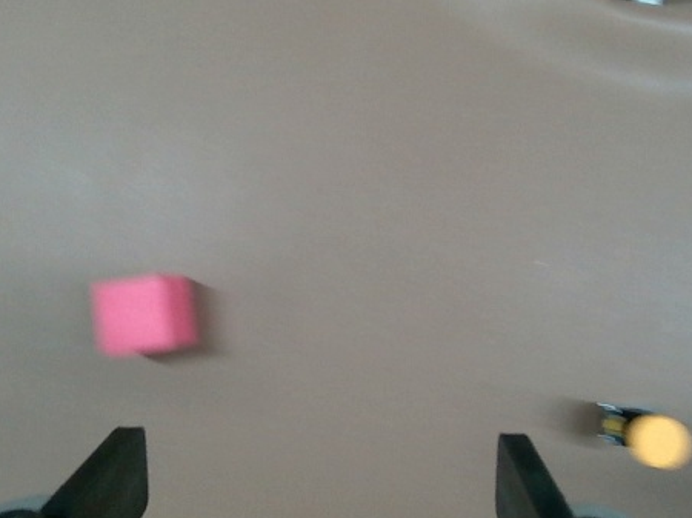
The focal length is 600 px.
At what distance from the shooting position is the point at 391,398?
0.53 metres

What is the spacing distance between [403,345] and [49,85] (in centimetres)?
41.8

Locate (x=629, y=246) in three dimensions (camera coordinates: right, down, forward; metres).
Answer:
(0.251, -0.011, 0.519)

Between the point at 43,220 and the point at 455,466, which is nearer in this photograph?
the point at 455,466

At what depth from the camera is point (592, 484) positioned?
512mm

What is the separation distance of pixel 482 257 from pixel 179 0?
0.38 meters

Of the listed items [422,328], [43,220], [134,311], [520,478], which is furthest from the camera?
[43,220]

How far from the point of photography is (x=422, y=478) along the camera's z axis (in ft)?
1.72

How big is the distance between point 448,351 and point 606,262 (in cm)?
16.1

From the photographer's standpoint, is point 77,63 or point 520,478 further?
point 77,63

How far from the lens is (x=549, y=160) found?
0.53 metres

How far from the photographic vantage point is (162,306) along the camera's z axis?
1.617 ft

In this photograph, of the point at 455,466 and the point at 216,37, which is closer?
the point at 455,466

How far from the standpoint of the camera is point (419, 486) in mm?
525

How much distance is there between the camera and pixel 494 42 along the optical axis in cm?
53.6

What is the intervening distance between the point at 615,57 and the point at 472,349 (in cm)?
29.4

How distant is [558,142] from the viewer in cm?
52.8

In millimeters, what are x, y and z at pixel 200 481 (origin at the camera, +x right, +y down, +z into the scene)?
(-130, 200, 542)

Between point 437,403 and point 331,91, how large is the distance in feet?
0.98

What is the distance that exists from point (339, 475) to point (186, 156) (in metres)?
0.32

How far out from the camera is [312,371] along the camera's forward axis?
21.19 inches

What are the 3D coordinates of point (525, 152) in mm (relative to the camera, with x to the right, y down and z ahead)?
(162, -96, 530)

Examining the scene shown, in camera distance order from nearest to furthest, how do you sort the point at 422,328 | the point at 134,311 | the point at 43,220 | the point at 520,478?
the point at 520,478 < the point at 134,311 < the point at 422,328 < the point at 43,220
